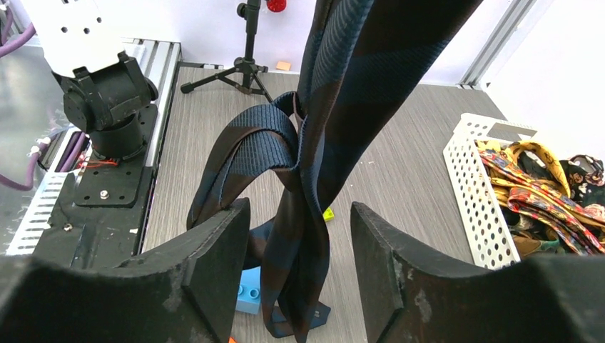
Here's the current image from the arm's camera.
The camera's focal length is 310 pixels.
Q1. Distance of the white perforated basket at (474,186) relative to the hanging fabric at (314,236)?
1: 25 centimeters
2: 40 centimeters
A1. 2: 40 centimeters

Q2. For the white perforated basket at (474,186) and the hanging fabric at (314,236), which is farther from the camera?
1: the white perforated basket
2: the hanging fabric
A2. 1: the white perforated basket

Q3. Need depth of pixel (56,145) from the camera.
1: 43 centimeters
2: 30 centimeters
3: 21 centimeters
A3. 1: 43 centimeters

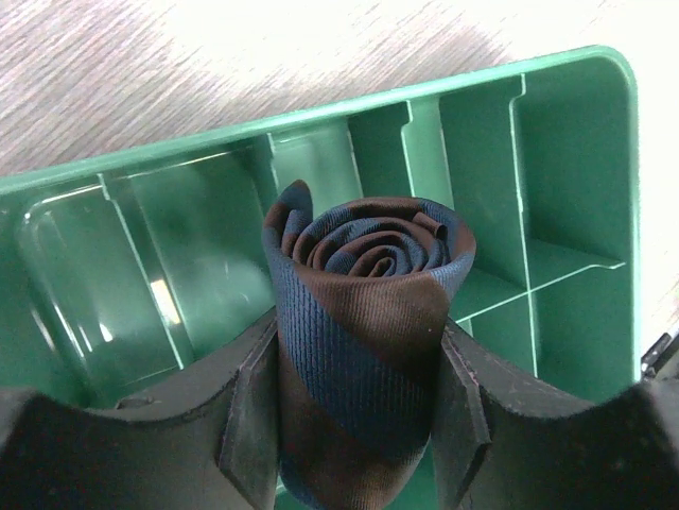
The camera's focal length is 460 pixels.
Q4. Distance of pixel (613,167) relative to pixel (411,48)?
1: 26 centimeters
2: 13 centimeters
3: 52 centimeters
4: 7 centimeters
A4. 2: 13 centimeters

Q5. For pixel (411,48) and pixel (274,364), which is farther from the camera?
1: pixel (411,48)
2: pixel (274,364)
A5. 1: pixel (411,48)

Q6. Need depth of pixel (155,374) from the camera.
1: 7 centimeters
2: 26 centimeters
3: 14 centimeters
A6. 2: 26 centimeters

